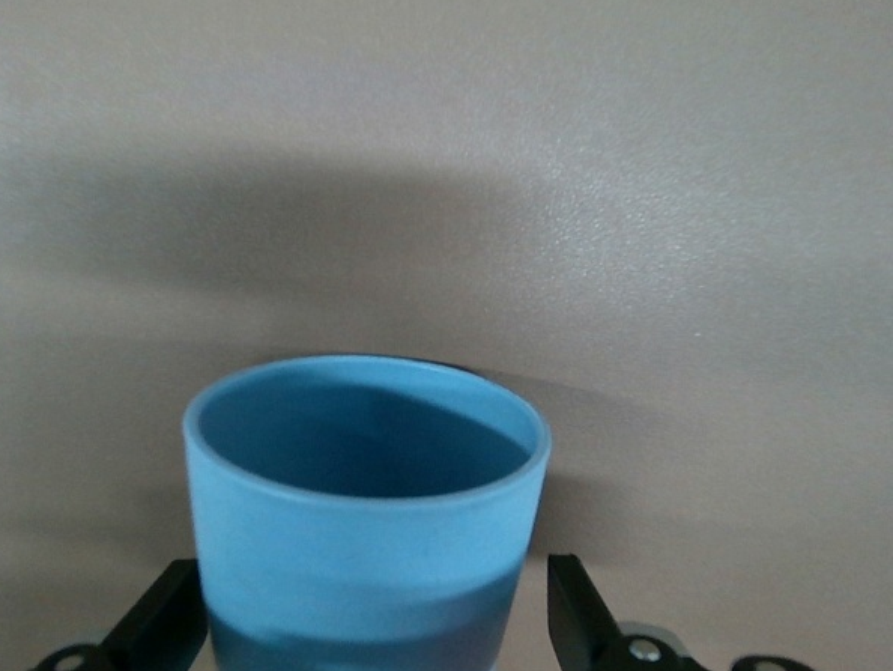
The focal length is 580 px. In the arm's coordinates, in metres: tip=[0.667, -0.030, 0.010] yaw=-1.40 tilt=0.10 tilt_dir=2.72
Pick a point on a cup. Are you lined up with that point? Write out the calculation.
Cup: pixel (367, 486)
Spot straight below the gripper: (377, 566)
Error right in the picture ≈ -0.003 m
Error up in the picture ≈ 0.021 m
Picture right, in the arm's axes = (cos(yaw), sin(yaw)) = (cos(-1.40), sin(-1.40)) = (0.170, -0.985)
Picture up, in the arm's axes = (-sin(yaw), cos(yaw)) = (0.985, 0.170)
Move = error right × picture right + error up × picture up = -0.003 × (0.170, -0.985) + 0.021 × (0.985, 0.170) = (0.020, 0.007) m
Target = tip + move = (0.667, -0.030) + (0.020, 0.007) = (0.687, -0.023) m
Distance to move = √(0.020² + 0.007²) = 0.021 m
Lined up (within 0.02 m)? 0.021 ≥ 0.02, so no
